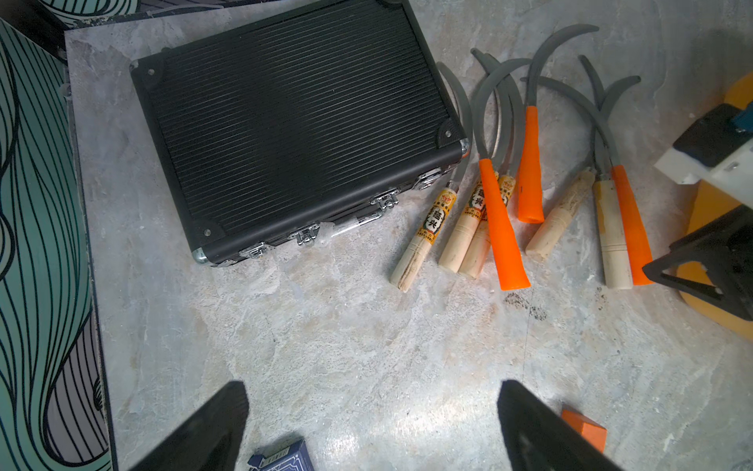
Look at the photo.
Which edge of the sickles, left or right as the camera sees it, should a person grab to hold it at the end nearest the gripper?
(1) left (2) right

1

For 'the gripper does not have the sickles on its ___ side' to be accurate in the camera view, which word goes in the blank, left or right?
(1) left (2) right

1

